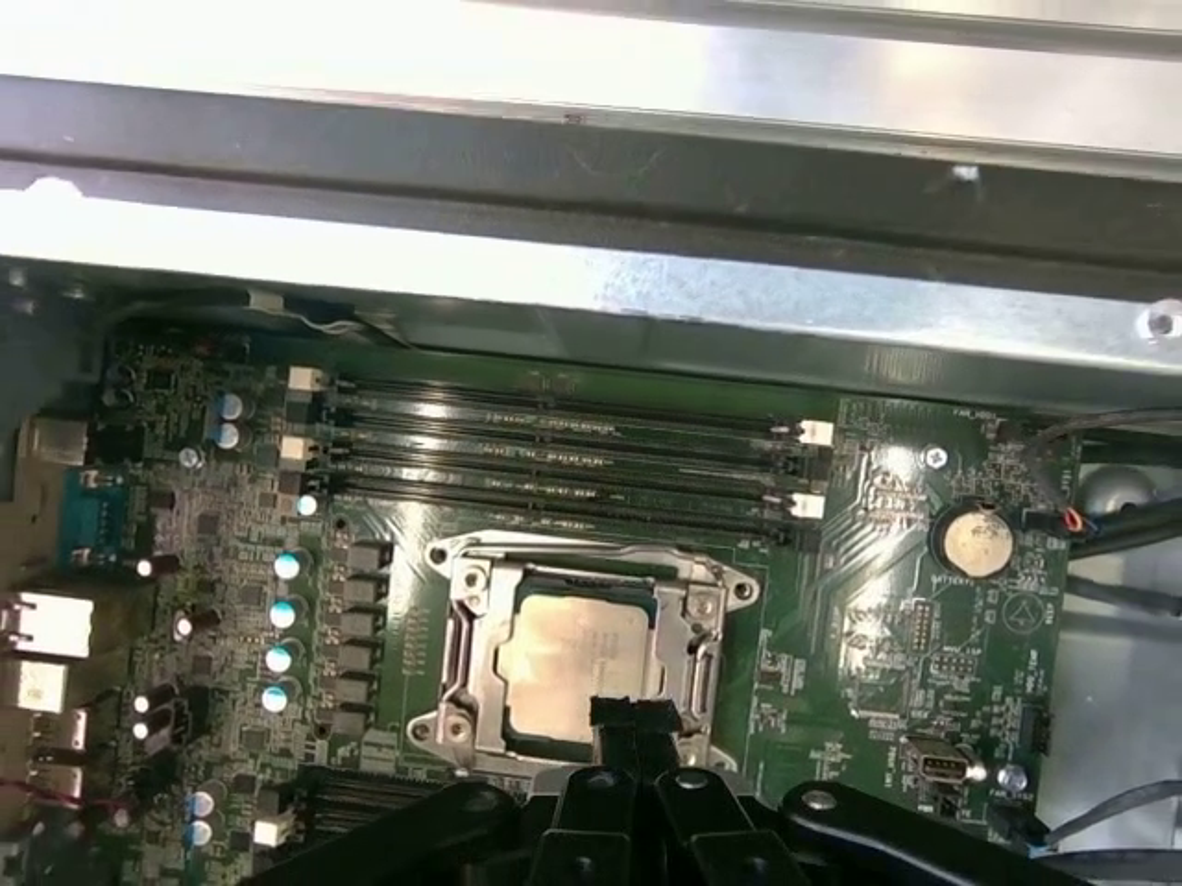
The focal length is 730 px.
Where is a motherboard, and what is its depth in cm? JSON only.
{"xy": [399, 552], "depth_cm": 23.0}
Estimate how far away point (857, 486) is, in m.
0.22
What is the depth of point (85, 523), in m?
0.22
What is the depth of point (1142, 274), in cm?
7.3
